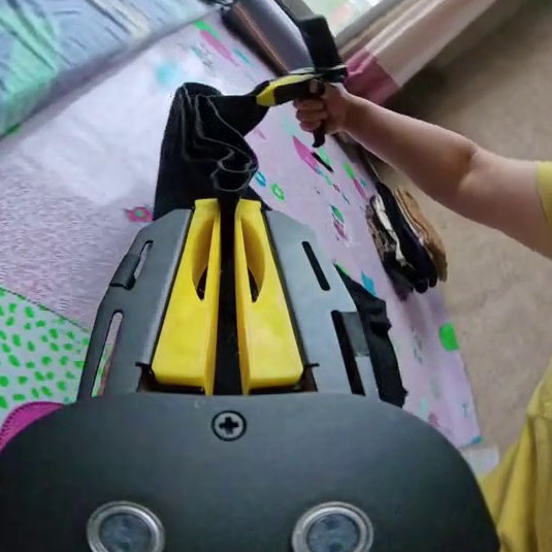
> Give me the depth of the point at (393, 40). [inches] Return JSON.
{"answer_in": 50.5}
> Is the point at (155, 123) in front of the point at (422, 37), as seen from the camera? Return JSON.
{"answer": true}
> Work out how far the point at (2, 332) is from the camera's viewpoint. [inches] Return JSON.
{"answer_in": 6.4}
